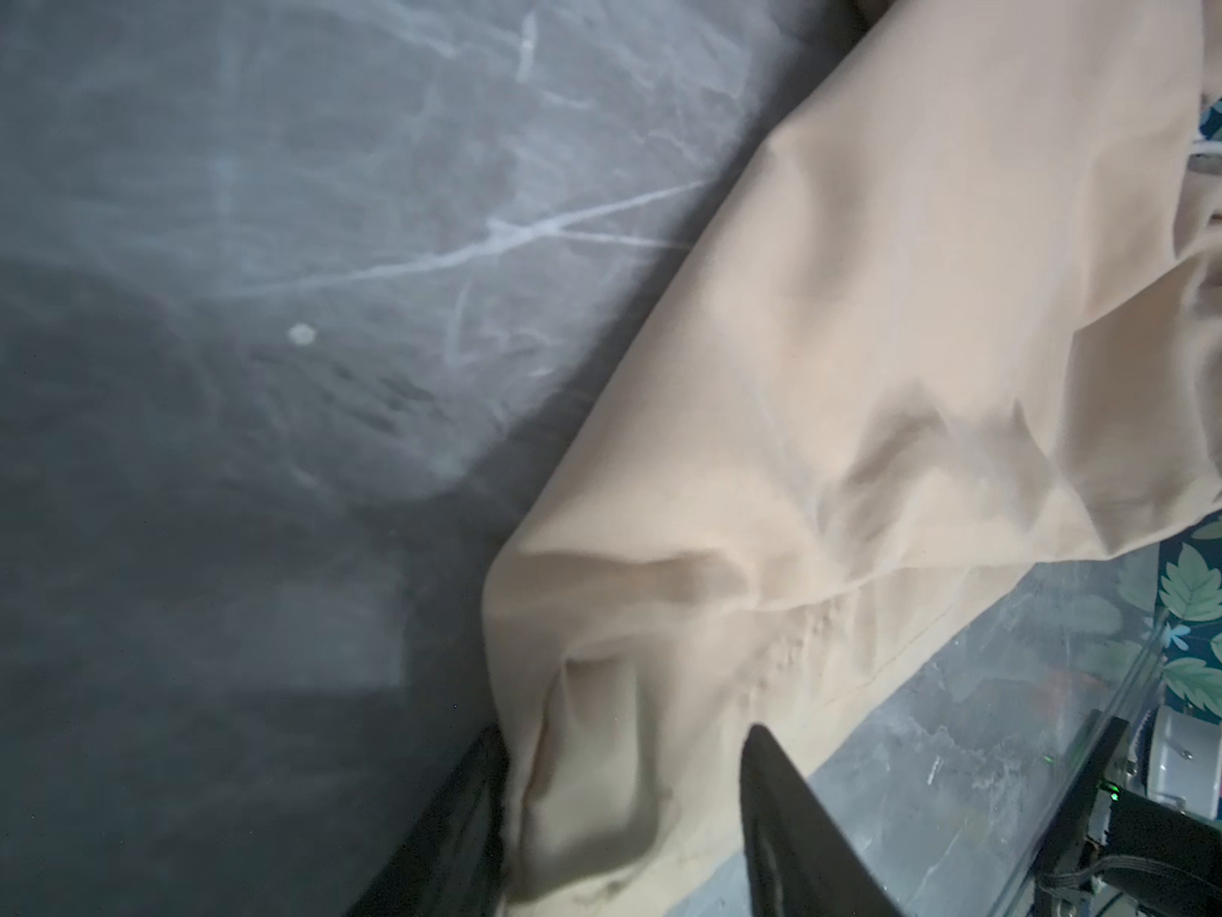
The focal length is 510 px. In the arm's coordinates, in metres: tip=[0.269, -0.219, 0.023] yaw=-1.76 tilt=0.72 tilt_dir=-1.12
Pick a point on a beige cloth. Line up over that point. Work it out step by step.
Beige cloth: at (915, 358)
Spot straight below the gripper: (583, 723)
Offset right in the image ≈ 0.100 m
Offset up in the image ≈ 0.076 m
Image right, in the arm's axes = (cos(yaw), sin(yaw)) = (cos(-1.76), sin(-1.76)) = (-0.188, -0.982)
Image up, in the arm's axes = (-sin(yaw), cos(yaw)) = (0.982, -0.188)
Move = offset right · image right + offset up · image up = 0.100 · (-0.188, -0.982) + 0.076 · (0.982, -0.188) = (0.056, -0.112) m
Goal = tip + move = (0.269, -0.219) + (0.056, -0.112) = (0.325, -0.331) m
Length of the move = √(0.056² + (-0.112)²) = 0.125 m
Lined up before the move (within 0.02 m)? 0.125 ≥ 0.02, so no
